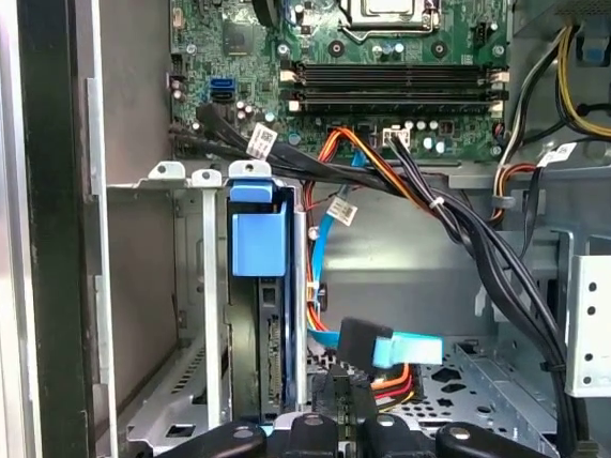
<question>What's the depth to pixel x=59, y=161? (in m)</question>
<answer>roughly 0.158 meters</answer>
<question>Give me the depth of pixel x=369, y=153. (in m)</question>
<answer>roughly 0.265 meters</answer>
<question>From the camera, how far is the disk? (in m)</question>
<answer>roughly 0.186 meters</answer>
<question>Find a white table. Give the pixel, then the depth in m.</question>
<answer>not in frame</answer>
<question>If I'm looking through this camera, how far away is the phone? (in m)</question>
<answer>can't see any phone</answer>
